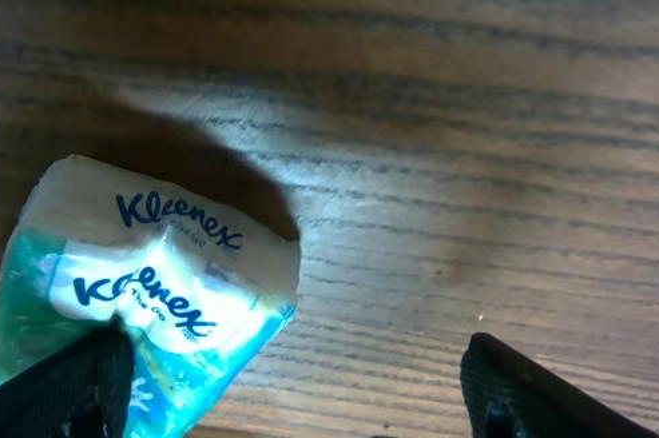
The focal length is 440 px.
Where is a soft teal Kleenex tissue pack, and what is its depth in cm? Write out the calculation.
Location: (131, 250)
Opposite edges: (1, 271), (258, 348)
Apparent span = √((258 − 1)² + (348 − 271)²) = 268 px
True span ≈ 5.0 cm
Distance = focal length × true span / apparent span = 440 × 5.0 / 268 = 8.2 cm
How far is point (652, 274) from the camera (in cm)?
10.4
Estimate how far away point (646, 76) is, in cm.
7.6
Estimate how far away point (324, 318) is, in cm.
11.3
